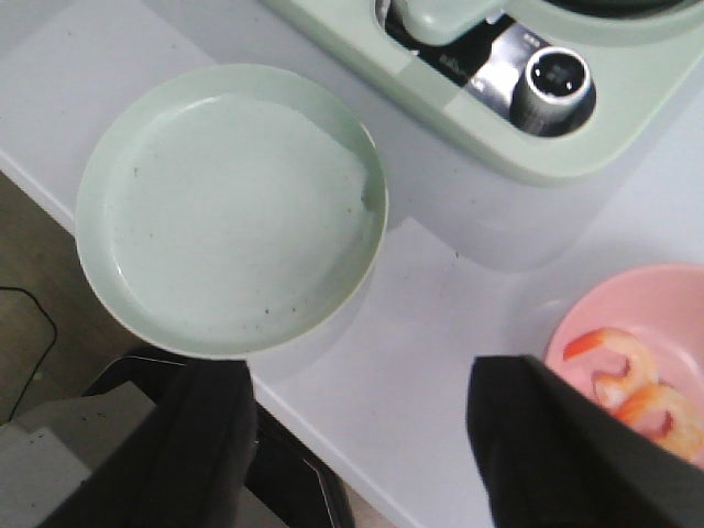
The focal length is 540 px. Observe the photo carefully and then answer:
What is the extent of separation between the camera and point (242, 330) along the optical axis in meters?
0.32

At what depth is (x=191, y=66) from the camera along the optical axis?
1.209 feet

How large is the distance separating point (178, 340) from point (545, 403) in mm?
256

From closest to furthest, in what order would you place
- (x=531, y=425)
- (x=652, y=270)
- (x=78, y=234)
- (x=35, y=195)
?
1. (x=531, y=425)
2. (x=652, y=270)
3. (x=78, y=234)
4. (x=35, y=195)

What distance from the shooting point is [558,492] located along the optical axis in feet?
0.25

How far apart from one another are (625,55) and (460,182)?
0.11m

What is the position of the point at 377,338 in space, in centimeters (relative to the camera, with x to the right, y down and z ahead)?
(1.7, 5.2, 32.1)

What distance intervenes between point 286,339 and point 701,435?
22.6 cm

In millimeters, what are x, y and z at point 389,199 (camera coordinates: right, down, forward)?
(26, -32, 339)

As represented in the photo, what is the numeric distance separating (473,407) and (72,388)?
120.9cm

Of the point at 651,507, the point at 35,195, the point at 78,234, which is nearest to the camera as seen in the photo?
the point at 651,507

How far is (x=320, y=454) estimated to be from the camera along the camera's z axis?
1.010 feet

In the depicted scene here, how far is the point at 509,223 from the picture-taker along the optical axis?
334 mm

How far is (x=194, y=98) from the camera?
13.84 inches

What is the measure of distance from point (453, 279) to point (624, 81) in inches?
5.50

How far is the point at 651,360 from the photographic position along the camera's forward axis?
29.9cm

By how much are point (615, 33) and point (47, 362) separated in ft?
3.95

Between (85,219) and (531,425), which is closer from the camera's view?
(531,425)

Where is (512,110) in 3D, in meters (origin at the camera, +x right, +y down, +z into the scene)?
(0.085, -0.074, 0.285)

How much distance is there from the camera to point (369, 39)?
0.984 ft

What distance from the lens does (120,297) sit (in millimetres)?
321

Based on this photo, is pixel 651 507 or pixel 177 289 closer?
pixel 651 507
